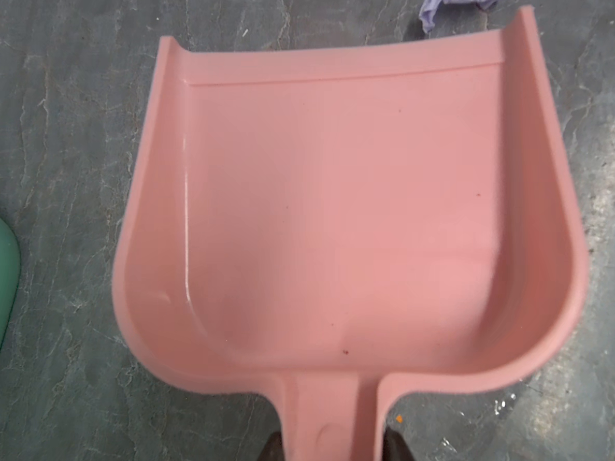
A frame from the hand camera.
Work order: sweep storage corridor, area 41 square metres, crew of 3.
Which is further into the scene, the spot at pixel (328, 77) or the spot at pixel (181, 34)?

The spot at pixel (181, 34)

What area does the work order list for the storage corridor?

The work order lists an area of 41 square metres.

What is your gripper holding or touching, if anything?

The handle of a pink dustpan.

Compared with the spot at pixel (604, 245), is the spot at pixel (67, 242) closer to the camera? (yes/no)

No

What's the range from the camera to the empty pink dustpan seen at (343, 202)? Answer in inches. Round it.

6 in

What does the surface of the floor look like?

It is dark grey with thin, pale, vein-like lines running across it.

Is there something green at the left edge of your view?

Yes, there is.

